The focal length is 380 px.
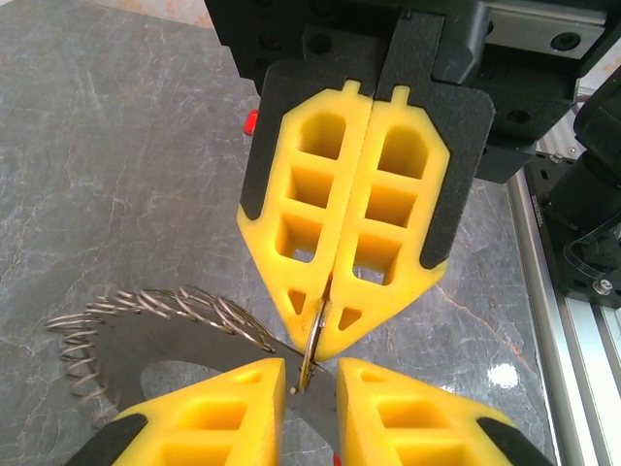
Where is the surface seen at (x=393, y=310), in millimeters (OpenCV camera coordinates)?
(20, 18, 88)

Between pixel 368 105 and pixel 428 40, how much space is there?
0.02 m

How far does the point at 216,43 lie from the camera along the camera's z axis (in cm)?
54.3

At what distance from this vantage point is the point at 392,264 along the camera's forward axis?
3.69 inches

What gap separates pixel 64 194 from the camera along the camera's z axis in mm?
330

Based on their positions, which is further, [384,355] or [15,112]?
[15,112]

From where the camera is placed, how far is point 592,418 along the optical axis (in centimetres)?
26.0

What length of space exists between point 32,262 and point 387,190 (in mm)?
300

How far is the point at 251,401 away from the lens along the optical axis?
6.9 centimetres

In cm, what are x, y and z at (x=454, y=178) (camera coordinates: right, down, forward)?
(3.3, -1.2, 8.3)

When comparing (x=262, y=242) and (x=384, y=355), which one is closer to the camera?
(x=262, y=242)

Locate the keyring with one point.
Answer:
(146, 306)

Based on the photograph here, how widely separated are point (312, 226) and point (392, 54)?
4.2cm

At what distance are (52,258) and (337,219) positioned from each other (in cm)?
28.4

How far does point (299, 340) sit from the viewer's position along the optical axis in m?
0.09

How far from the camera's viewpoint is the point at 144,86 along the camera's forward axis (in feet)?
1.48

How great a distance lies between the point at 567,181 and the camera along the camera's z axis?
35.2 centimetres

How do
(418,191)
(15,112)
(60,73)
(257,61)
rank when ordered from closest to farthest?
1. (418,191)
2. (257,61)
3. (15,112)
4. (60,73)
